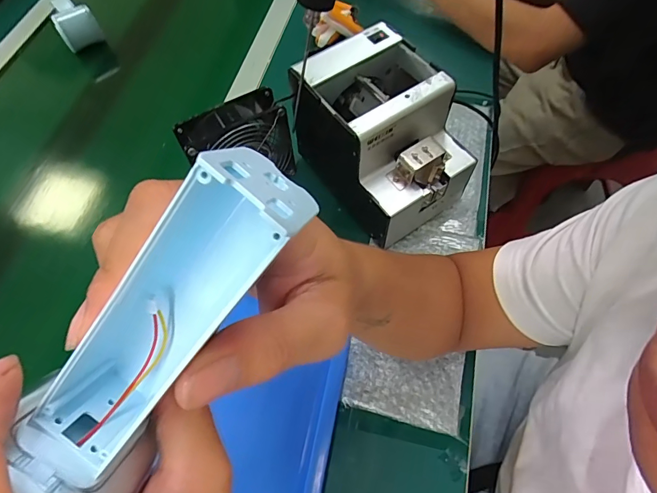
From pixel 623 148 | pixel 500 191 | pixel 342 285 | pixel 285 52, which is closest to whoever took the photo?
pixel 342 285

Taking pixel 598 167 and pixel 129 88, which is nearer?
pixel 598 167

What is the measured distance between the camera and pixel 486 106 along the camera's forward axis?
58.5 centimetres

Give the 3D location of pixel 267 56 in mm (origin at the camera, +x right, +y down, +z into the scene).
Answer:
(-97, -303, 656)

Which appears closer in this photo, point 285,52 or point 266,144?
point 266,144

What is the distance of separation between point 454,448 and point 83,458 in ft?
1.17

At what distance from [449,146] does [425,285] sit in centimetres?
20.6

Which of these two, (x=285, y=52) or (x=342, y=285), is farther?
(x=285, y=52)

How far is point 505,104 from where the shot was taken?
844mm

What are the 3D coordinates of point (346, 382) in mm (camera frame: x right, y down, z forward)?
(19, 138, 419)

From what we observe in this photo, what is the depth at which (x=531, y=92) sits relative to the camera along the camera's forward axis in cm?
82.3

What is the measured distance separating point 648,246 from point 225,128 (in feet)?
1.22

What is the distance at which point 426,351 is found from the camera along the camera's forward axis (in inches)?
13.59

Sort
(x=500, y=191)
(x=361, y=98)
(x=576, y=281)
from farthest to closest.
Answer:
(x=500, y=191), (x=361, y=98), (x=576, y=281)

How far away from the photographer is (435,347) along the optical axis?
345 millimetres

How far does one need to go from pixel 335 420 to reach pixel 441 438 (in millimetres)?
102

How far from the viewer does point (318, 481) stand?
0.38 meters

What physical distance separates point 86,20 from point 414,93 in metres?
0.59

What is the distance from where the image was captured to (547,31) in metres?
0.60

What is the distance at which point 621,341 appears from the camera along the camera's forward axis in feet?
0.84

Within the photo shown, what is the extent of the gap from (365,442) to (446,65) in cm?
60.4

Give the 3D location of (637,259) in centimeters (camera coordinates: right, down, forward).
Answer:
(18.5, 0.8, 24.8)

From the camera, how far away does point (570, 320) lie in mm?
301
